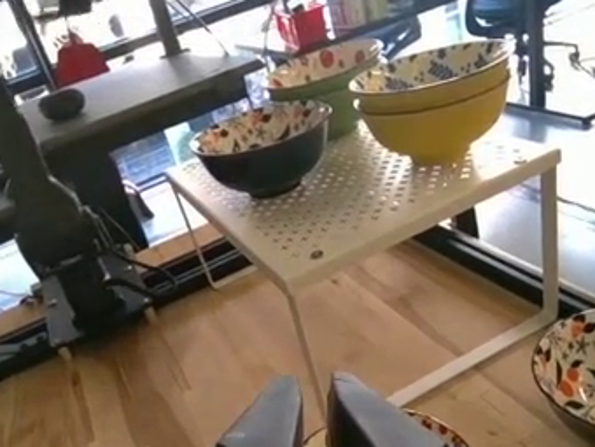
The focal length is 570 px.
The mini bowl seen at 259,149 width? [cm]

approximately 9.9 centimeters

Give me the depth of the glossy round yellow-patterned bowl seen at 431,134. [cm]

approximately 41.1 centimeters

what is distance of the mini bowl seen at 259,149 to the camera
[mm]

approximately 430 millimeters

